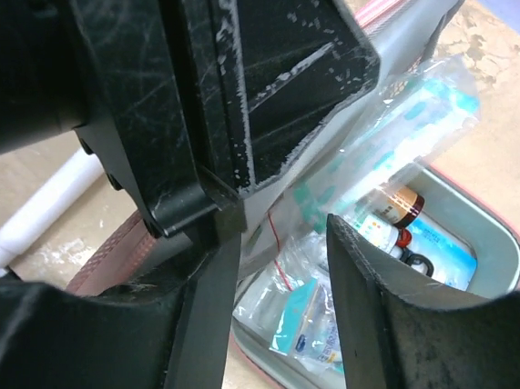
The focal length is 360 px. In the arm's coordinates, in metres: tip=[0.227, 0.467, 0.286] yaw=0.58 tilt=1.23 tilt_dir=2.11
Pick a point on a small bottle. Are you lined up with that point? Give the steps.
Small bottle: at (396, 206)
Where the gripper would land if lowered straight down: (281, 223)
Gap right in the picture ≈ 0.147 m
Gap up in the picture ≈ 0.073 m
Picture right, in the arm's axes = (cos(yaw), sin(yaw)) = (cos(0.58), sin(0.58)) = (0.836, 0.548)
Picture up, in the arm's axes = (-sin(yaw), cos(yaw)) = (-0.548, 0.836)
Move = gap right × picture right + gap up × picture up = 0.147 × (0.836, 0.548) + 0.073 × (-0.548, 0.836) = (0.083, 0.142) m
New position = tip + move = (0.227, 0.467) + (0.083, 0.142) = (0.310, 0.609) m
Distance to move = √(0.083² + 0.142²) = 0.164 m
Lined up (within 0.02 m)? 0.164 ≥ 0.02, so no
